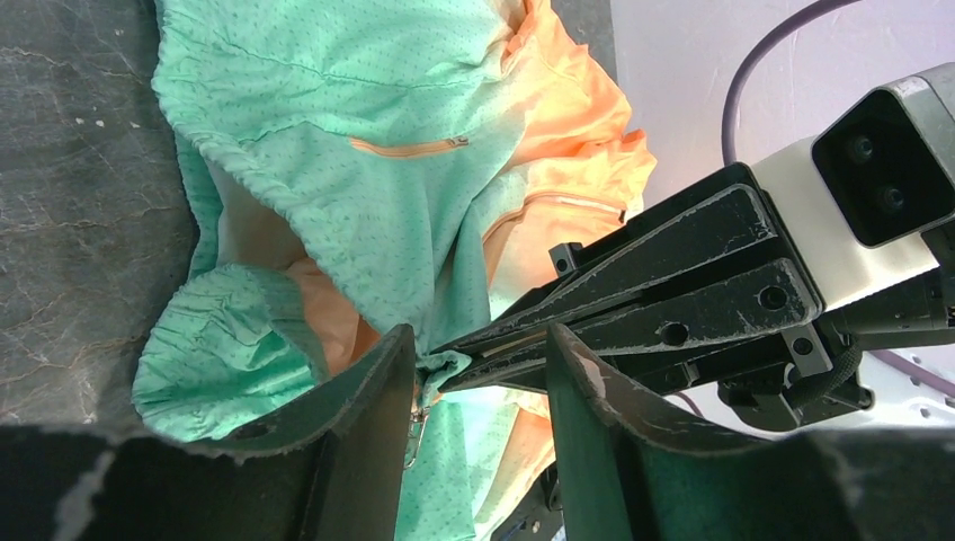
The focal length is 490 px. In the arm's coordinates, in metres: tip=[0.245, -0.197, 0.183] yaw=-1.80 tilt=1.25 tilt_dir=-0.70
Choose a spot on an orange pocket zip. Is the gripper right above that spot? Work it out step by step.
Orange pocket zip: at (426, 149)
Where the gripper would land: (224, 333)
Gap right in the image: about 0.138 m
Gap up in the image: about 0.136 m
Image right, in the arm's axes = (cos(yaw), sin(yaw)) = (cos(-1.80), sin(-1.80)) = (-0.227, -0.974)
Image up, in the arm's axes = (-sin(yaw), cos(yaw)) = (0.974, -0.227)
Move = gap right * image right + gap up * image up = 0.138 * (-0.227, -0.974) + 0.136 * (0.974, -0.227) = (0.101, -0.165) m
New position = tip + move = (0.245, -0.197) + (0.101, -0.165) = (0.346, -0.362) m
Distance to move = sqrt(0.101^2 + (-0.165)^2) = 0.193 m
Lined up (within 0.02 m)? 0.193 >= 0.02, so no
